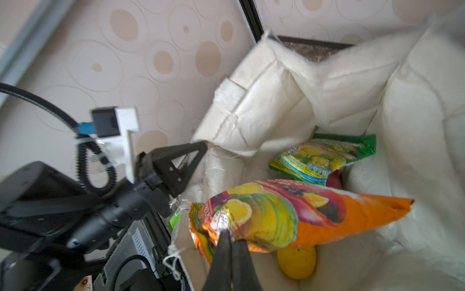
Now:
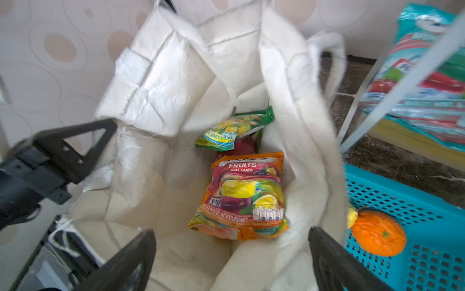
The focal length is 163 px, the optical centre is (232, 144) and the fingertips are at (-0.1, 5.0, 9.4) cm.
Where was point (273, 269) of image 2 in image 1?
out of view
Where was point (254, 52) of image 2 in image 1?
[381, 84]
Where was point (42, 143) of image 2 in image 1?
[157, 165]
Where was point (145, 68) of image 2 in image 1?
[240, 96]
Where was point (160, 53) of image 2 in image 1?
[256, 82]
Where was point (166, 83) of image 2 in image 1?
[256, 109]
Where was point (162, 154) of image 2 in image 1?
[240, 174]
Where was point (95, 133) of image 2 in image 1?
[190, 153]
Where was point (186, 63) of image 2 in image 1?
[279, 89]
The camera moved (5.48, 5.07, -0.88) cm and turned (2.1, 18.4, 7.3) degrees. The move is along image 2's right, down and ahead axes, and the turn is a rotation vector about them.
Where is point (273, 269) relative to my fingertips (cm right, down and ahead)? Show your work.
Match in image 1: out of view, so can't triangulate
Estimated depth ≈ 13.9 cm
Right of the camera ≈ 3.5 cm
Down from the camera ≈ 10.1 cm
From the fingertips = (right, down, depth) − fingertips = (3.5, 10.1, 13.9) − (-0.1, 5.0, 9.4) = (3.6, 5.1, 4.5) cm
Would the fingertips close on that exact spot? no
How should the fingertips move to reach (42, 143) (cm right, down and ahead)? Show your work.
Match in image 1: (157, 165)
Lens distortion: small
Corrected for the turn = (157, 165) rotated by (-2.1, -18.4, -7.3) degrees = (84, 193)
Shift in y = 193 − 143 = 50 px
Pixels from centre = 193 − 144 = 49 px
Depth = (focal length × move down − pixels from centre × move ahead) ÷ shift = (163 × 5.07 − 49 × (-0.88)) ÷ 50 = (826.41 − (-43.12)) ÷ 50 = 869.53 ÷ 50 = 17.4 cm
Right of the camera ≈ -20.5 cm
Down from the camera ≈ -0.1 cm
From the fingertips = (right, down, depth) − fingertips = (-20.5, -0.1, 17.4) − (-0.1, 5.0, 9.4) = (-20.4, -5.1, 8.0) cm
Would the fingertips close on that exact spot? no
